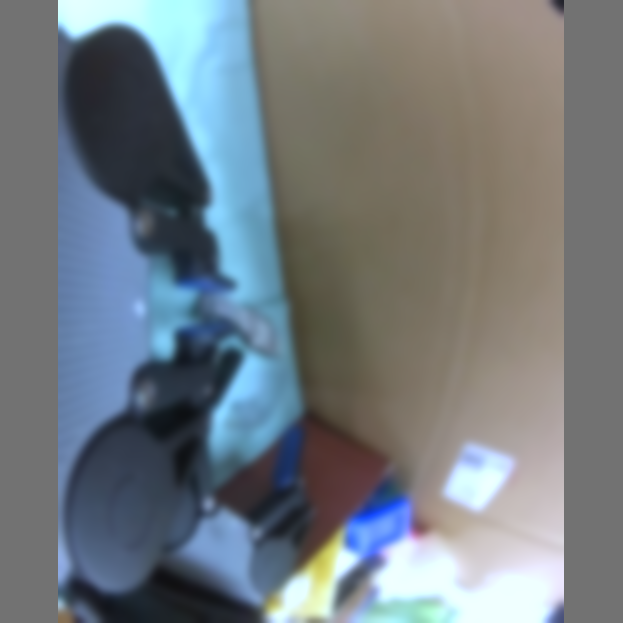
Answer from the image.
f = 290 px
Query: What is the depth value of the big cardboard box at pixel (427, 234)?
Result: Estimated at 12.6 cm.
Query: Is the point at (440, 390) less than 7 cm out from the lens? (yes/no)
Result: No.
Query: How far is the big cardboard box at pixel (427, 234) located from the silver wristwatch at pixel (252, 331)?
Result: Roughly 11.8 cm.
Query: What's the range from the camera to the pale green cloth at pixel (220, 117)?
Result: The pale green cloth at pixel (220, 117) sits about 13.8 cm away.
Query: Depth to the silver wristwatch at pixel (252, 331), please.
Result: 18.2 cm or so.
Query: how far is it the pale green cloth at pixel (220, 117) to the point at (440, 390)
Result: Approximately 20.7 cm.
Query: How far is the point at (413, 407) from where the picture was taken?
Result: 17.4 cm or so.
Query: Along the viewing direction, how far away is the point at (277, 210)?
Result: Close to 19.0 cm.
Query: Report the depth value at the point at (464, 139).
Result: Approximately 9.4 cm.
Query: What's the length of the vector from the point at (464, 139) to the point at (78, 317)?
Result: About 14.4 cm.
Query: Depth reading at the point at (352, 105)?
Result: About 12.2 cm.
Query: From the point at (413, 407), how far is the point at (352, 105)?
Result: ~18.5 cm
